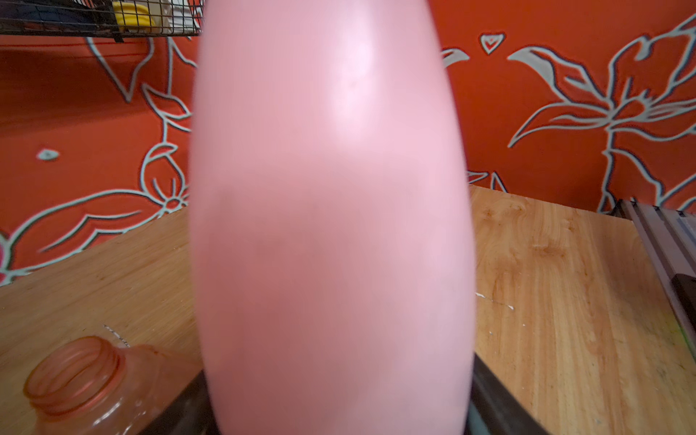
<question>I want to know how far the spot at (x=575, y=63) is from the camera. I need it in inches. Tell me briefly.</question>
<answer>16.7 inches from the camera.</answer>
<question>In the actual world, the translucent orange bottle at (x=87, y=380) is how far from the spot at (x=588, y=161), in inches? Answer in a sentence.</question>
<answer>They're about 27.3 inches apart.</answer>
<question>Is the spot at (x=500, y=284) nearer to the camera than the translucent orange bottle at (x=87, y=380), or the other way round? Answer in a sentence.</question>
<answer>The translucent orange bottle at (x=87, y=380) is in front.</answer>
<question>Depth of the spot at (x=642, y=414) from the viewer, in inches? Tell me briefly.</question>
<answer>About 7.6 inches from the camera.</answer>
<question>Who is nearer to the camera, the spot at (x=477, y=17) or the spot at (x=639, y=347)? Tell me briefly.</question>
<answer>The spot at (x=639, y=347), by the look of it.</answer>
<question>From this vantage point, how far off is the spot at (x=151, y=148), in inches? Tell me briefly.</question>
<answer>Depth: 17.0 inches.</answer>
